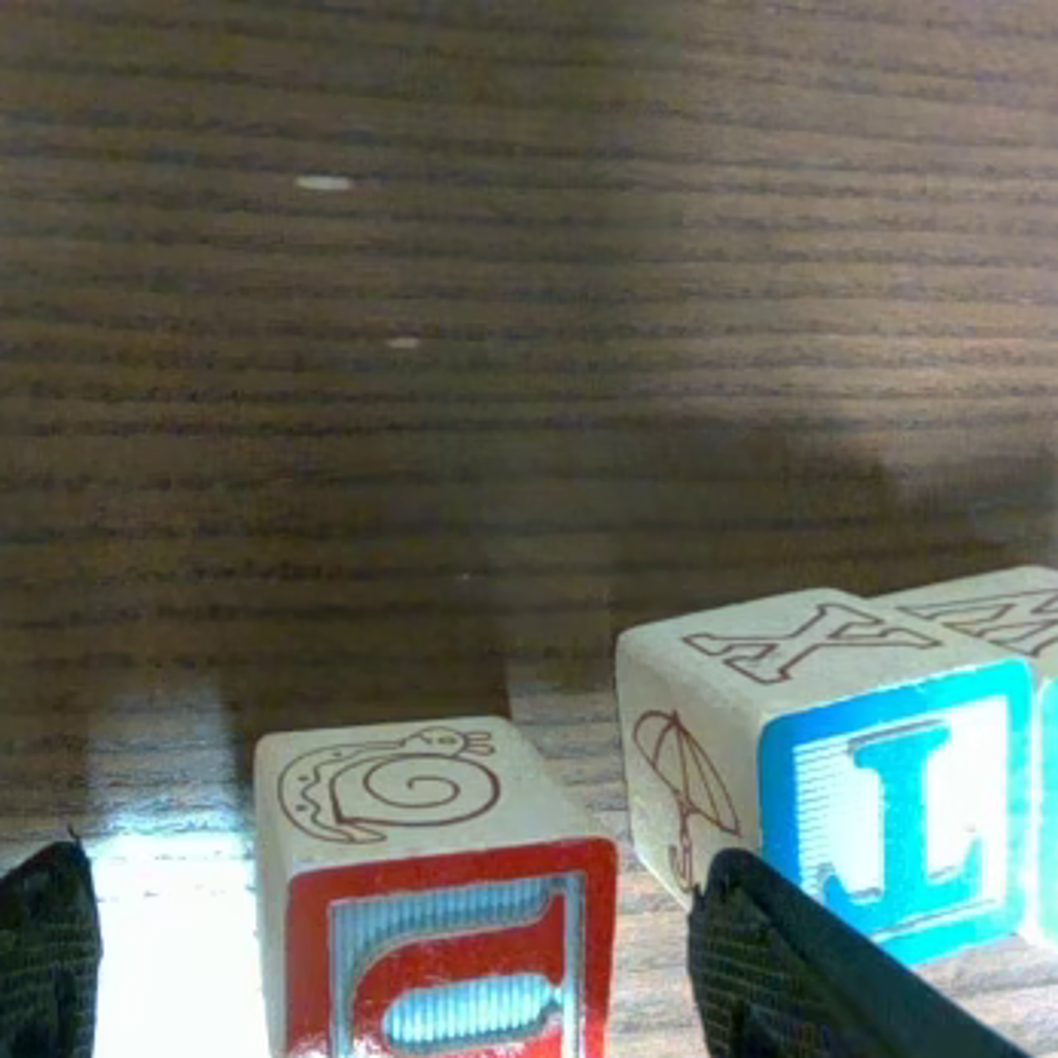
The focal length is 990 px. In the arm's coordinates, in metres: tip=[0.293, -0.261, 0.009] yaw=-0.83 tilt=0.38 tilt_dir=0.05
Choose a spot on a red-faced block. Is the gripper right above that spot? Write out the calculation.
Red-faced block: at (434, 852)
Going straight down, the gripper lands at: (386, 901)
Error right in the picture ≈ 0.001 m
Error up in the picture ≈ 0.011 m
Picture right, in the arm's axes = (cos(yaw), sin(yaw)) = (cos(-0.83), sin(-0.83)) = (0.675, -0.738)
Picture up, in the arm's axes = (-sin(yaw), cos(yaw)) = (0.738, 0.675)
Move = error right * picture right + error up * picture up = 0.001 * (0.675, -0.738) + 0.011 * (0.738, 0.675) = (0.009, 0.007) m
Target = tip + move = (0.293, -0.261) + (0.009, 0.007) = (0.302, -0.254) m
Distance to move = sqrt(0.009^2 + 0.007^2) = 0.011 m
Lined up (within 0.02 m)? 0.011 < 0.02, so yes
